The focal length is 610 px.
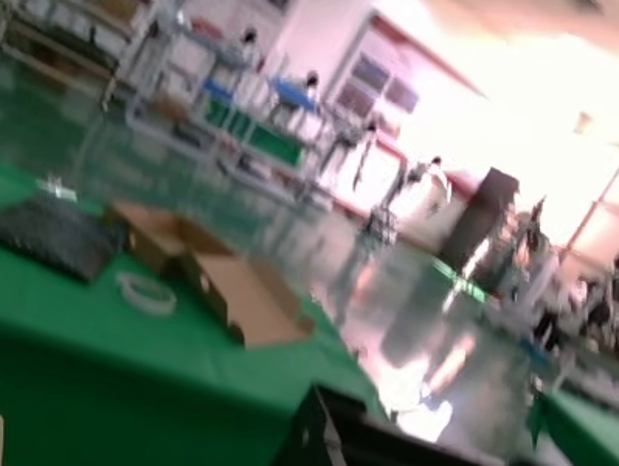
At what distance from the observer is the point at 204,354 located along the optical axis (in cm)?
93.8

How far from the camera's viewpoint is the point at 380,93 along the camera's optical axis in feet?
25.554

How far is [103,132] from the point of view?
560.5 cm

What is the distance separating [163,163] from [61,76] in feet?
5.089

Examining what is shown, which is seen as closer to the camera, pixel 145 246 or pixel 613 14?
pixel 145 246

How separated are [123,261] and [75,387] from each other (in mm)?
333

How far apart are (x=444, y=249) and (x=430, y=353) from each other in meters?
3.663

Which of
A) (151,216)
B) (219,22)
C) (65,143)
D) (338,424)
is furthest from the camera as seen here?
(219,22)

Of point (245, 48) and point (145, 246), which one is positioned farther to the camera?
point (245, 48)

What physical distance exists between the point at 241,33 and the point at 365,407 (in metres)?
7.084

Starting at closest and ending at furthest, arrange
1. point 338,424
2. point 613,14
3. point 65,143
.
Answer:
point 338,424 → point 65,143 → point 613,14

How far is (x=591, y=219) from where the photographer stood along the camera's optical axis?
7.732m

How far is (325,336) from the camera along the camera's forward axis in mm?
1293

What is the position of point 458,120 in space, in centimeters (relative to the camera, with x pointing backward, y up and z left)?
(-806.2, 149.7, -199.1)

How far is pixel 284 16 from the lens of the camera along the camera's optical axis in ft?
23.953

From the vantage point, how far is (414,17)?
7834mm

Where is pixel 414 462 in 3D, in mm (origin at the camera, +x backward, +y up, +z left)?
(-560, -218, -100)

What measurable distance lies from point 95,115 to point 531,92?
5.544m

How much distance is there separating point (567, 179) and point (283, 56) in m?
4.049

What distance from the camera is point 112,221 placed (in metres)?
1.207

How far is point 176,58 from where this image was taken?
689.2 centimetres

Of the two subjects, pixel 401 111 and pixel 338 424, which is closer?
pixel 338 424

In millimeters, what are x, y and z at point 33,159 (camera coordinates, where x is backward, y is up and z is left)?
(-4045, 454, 1717)
